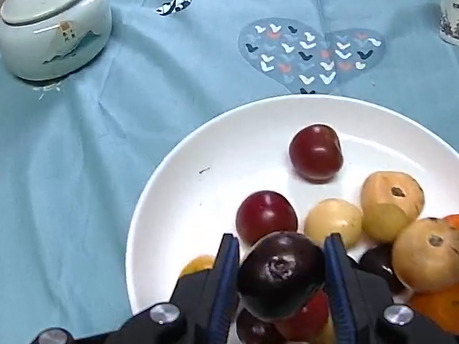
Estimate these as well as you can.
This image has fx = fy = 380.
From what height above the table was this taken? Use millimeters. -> 234 millimeters
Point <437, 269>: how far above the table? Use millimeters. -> 60 millimeters
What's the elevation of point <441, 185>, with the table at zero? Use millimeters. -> 16 millimeters
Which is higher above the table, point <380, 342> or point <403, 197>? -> point <380, 342>
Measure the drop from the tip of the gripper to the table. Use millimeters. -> 111 millimeters
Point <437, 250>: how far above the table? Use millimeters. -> 63 millimeters
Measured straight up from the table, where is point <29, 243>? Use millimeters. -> 0 millimeters
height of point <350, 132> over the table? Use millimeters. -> 17 millimeters
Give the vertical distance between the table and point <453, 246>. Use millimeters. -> 65 millimeters
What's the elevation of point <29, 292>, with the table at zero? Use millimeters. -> 0 millimeters
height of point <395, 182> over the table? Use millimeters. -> 34 millimeters
